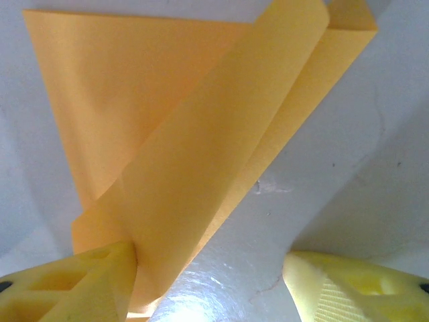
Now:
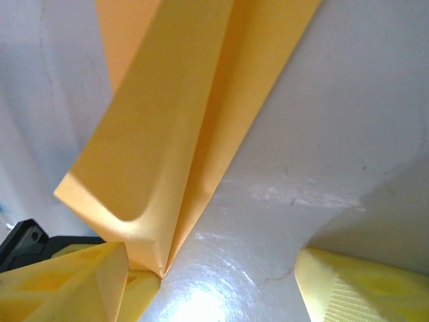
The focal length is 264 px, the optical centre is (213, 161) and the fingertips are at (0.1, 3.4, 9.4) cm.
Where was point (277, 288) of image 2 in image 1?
[268, 298]
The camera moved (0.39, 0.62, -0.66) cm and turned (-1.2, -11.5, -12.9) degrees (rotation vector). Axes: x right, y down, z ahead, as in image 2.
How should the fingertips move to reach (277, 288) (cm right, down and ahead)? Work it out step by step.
Same point in image 1: (268, 298)
Lens distortion: small
Corrected for the turn = (268, 298) rotated by (1.2, 11.5, 12.9) degrees = (291, 313)
Shift in y = 313 − 288 = 25 px
Pixels from centre = 313 − 161 = 152 px
Depth = (focal length × move down − pixels from centre × move ahead) / shift = (264 × 0.62 − 152 × (-0.66)) / 25 = (163.68 − (-100.32)) / 25 = 264 / 25 = 10.6 cm
Right of the camera = (x − centre x) × depth / focal length = (277 − 213) × 10.6 / 264 = 2.6 cm
Down from the camera = (y − centre y) × depth / focal length = (288 − 161) × 10.6 / 264 = 5.1 cm
From the fingertips = (right, down, depth) − fingertips = (2.6, 5.1, 10.6) − (0.1, 3.4, 9.4) = (2.5, 1.7, 1.2) cm
Would closing now pinch that exact spot? no
